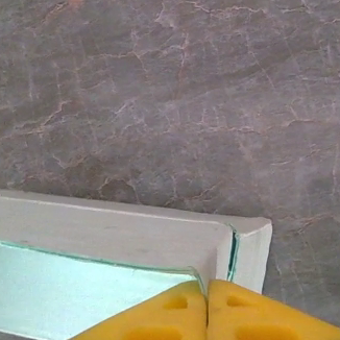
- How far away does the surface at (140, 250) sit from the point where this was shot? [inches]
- Depth: 4.3 inches.
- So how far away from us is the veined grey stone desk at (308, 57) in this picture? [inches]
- Depth: 8.3 inches.
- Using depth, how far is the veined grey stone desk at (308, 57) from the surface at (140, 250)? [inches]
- My estimate is 6.1 inches.
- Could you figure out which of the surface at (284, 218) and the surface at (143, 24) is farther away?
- It would be the surface at (143, 24).
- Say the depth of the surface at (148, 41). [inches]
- Depth: 9.7 inches.
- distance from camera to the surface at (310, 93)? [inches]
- About 8.2 inches.
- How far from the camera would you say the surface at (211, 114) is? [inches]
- 9.0 inches or so.
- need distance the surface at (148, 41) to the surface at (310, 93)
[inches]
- Somewhere around 4.0 inches.
